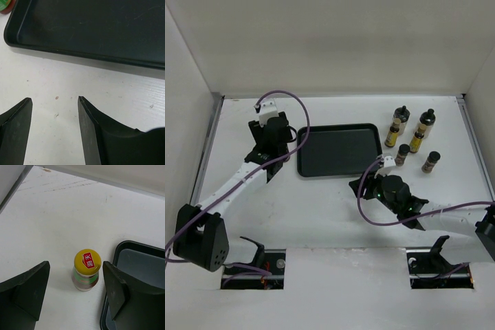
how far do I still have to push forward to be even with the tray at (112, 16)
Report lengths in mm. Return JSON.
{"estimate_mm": 149}
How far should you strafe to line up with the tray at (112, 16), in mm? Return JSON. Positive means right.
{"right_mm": 87}
